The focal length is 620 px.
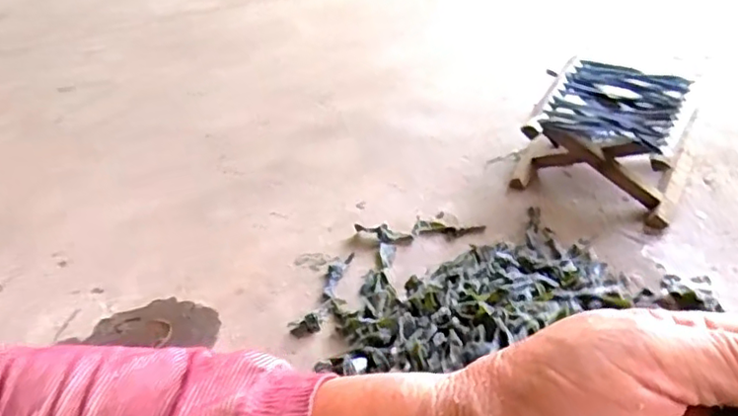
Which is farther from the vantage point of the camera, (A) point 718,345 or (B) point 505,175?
(B) point 505,175

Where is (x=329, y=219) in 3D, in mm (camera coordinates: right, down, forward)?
(-68, 20, 1052)

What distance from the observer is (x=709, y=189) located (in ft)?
3.424

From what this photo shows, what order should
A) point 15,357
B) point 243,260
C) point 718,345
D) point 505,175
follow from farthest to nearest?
point 505,175 → point 243,260 → point 15,357 → point 718,345

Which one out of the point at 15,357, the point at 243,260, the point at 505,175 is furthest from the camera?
the point at 505,175

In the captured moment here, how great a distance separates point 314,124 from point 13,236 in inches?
22.88

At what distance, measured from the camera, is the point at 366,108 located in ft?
4.898

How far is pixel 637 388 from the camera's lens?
0.553ft

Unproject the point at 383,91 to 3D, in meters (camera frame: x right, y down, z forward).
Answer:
(0.035, -0.283, 1.509)

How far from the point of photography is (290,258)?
97.1 centimetres

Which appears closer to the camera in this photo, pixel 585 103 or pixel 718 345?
pixel 718 345

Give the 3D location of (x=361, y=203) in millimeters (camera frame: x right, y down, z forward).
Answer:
(-13, -9, 1084)

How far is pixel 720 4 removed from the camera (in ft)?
5.395

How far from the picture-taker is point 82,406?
21.2cm

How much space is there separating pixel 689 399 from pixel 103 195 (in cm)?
111.5

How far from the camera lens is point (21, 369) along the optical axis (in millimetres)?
231

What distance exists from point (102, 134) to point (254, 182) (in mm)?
355

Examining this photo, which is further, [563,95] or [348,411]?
[563,95]

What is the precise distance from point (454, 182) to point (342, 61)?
1.882ft

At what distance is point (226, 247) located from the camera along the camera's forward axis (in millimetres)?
994

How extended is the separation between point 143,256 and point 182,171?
0.221 meters

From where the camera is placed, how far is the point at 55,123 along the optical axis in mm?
1274

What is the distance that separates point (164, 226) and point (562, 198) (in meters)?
0.674
